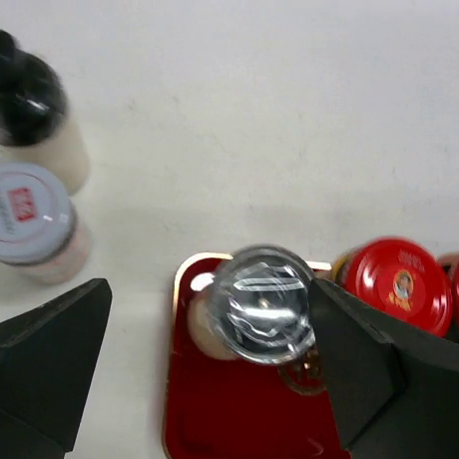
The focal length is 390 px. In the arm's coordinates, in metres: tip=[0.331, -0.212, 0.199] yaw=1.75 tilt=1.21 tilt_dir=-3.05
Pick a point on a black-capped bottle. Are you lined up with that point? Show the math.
Black-capped bottle: at (15, 99)
Where the gripper would land if lowered vertically: (165, 333)
Gap right in the picture ≈ -0.105 m
Gap up in the picture ≈ 0.124 m
Picture right, in the arm's axes = (cos(yaw), sin(yaw)) = (cos(1.75), sin(1.75)) = (-0.178, 0.984)
Picture up, in the arm's axes = (-sin(yaw), cos(yaw)) = (-0.984, -0.178)
Move = gap right · picture right + gap up · picture up = -0.105 · (-0.178, 0.984) + 0.124 · (-0.984, -0.178) = (-0.103, -0.125) m
Goal = tip + move = (0.331, -0.212) + (-0.103, -0.125) = (0.228, -0.337) m
Distance to move = √((-0.103)² + (-0.125)²) = 0.162 m
Lined up (within 0.02 m)? 0.162 ≥ 0.02, so no
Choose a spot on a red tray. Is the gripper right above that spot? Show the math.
Red tray: at (234, 421)
Where the gripper would land if lowered vertically: (165, 333)
Gap right in the picture ≈ 0.058 m
Gap up in the picture ≈ -0.068 m
Picture right, in the arm's axes = (cos(yaw), sin(yaw)) = (cos(1.75), sin(1.75)) = (-0.178, 0.984)
Picture up, in the arm's axes = (-sin(yaw), cos(yaw)) = (-0.984, -0.178)
Move = gap right · picture right + gap up · picture up = 0.058 · (-0.178, 0.984) + (-0.068) · (-0.984, -0.178) = (0.057, 0.069) m
Goal = tip + move = (0.331, -0.212) + (0.057, 0.069) = (0.388, -0.143) m
Distance to move = √(0.057² + 0.069²) = 0.089 m
Lined up (within 0.02 m)? 0.089 ≥ 0.02, so no
